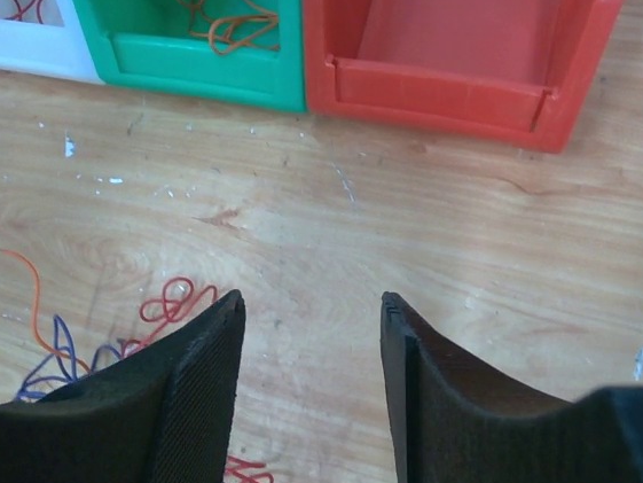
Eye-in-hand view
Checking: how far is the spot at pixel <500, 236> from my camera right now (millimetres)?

Depth: 238 mm.

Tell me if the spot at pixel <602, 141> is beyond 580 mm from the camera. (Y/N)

N

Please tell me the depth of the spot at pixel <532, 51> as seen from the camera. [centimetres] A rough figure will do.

Depth: 25 cm.

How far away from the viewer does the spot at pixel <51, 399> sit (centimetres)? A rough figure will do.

That's 7 cm.

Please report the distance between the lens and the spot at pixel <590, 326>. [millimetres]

Close to 222 mm.

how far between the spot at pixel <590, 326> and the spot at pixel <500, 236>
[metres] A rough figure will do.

Looks like 0.06 m.

